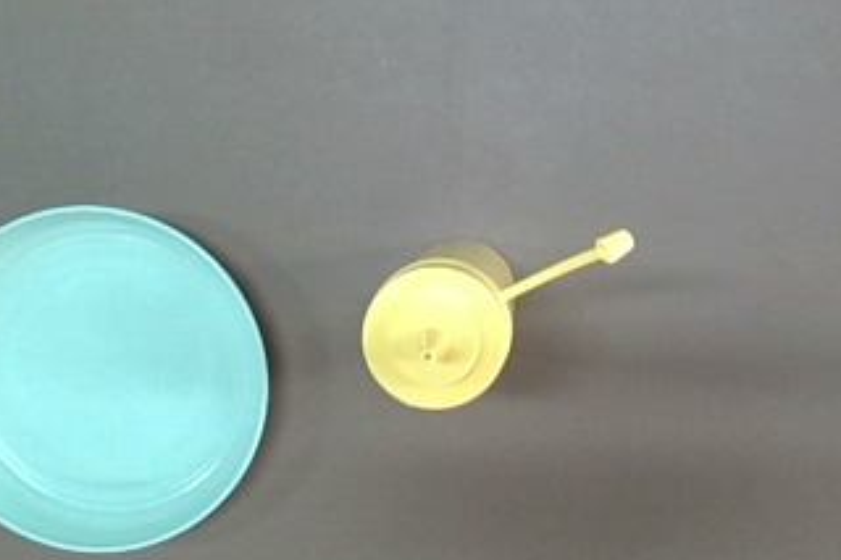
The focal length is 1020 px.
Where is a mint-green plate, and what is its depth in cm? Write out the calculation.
Location: (90, 372)
Endpoints: (91, 206), (91, 550)
Size in the image = 550 − 206 = 344 px
Real size ≈ 19.7 cm
Depth = focal length × real size / size in the image = 1020 × 19.7 / 344 = 58.4 cm
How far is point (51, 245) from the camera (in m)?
0.576
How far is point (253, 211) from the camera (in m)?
0.588
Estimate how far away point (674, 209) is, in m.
0.589
